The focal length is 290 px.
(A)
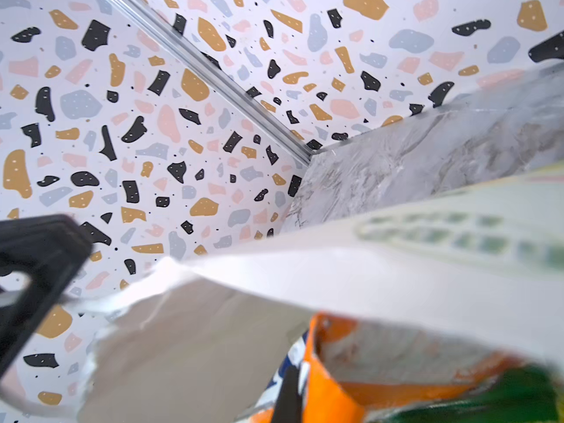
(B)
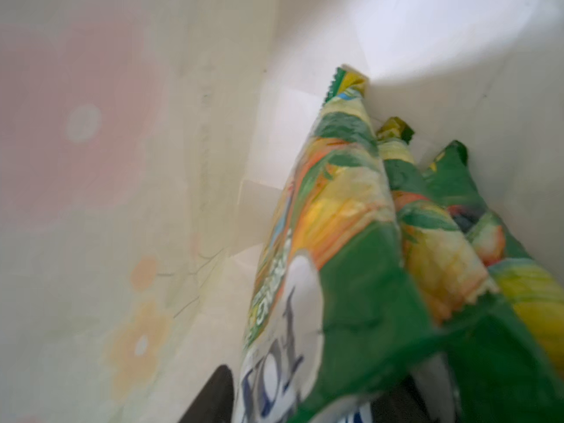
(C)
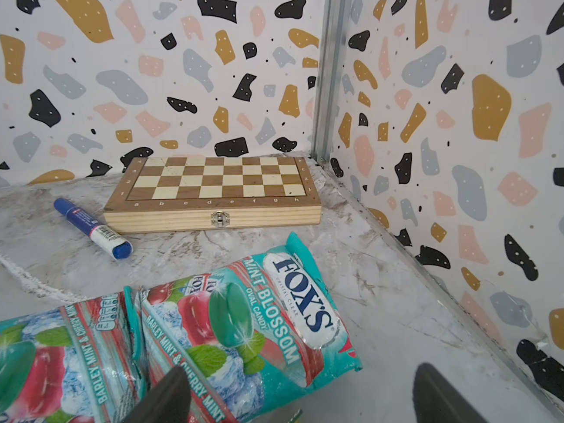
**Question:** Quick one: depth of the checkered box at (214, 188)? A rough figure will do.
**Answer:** 37 centimeters

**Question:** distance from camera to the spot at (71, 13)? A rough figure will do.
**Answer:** 37 centimeters

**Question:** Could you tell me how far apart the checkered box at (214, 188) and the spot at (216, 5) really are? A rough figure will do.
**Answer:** 24 centimeters

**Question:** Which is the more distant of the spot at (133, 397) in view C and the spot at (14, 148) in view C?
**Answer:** The spot at (14, 148) in view C

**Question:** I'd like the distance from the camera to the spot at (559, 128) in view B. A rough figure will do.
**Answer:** 12 centimeters

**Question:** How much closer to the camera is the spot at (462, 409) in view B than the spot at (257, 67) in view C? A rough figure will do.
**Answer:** 40 centimeters

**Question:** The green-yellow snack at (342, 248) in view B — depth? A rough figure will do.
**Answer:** 7 centimeters

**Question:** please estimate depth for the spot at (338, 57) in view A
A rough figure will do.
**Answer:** 49 centimeters

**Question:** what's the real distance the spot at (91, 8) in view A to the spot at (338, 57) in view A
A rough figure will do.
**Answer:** 48 centimeters

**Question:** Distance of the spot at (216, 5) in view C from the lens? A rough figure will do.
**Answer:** 41 centimeters

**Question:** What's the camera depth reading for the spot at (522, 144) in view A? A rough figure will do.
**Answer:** 31 centimeters

